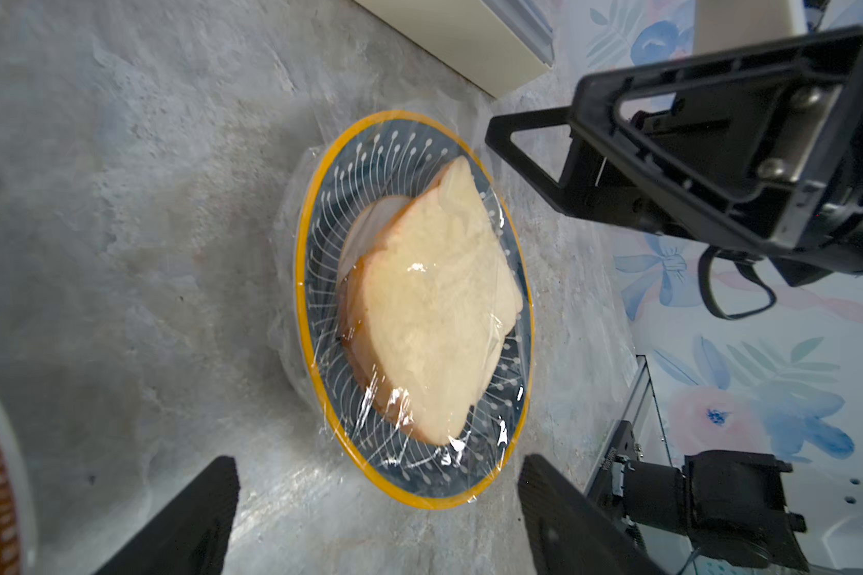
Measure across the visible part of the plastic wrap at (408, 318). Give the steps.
Actual size ~ 18.3 cm
Edge pixels: (329, 144), (485, 487)
Apparent size = sqrt((485 - 329)**2 + (487 - 144)**2) = 377 px
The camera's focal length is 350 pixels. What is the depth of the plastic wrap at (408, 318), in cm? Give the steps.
Distance from the camera = focal length * actual size / apparent size = 350 * 18.3 / 377 = 17.0 cm
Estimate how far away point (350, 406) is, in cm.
14.3
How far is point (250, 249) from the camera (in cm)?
15.9
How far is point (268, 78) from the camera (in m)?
0.180
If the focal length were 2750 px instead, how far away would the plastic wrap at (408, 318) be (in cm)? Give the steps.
Distance from the camera = focal length * actual size / apparent size = 2750 * 18.3 / 377 = 133.5 cm
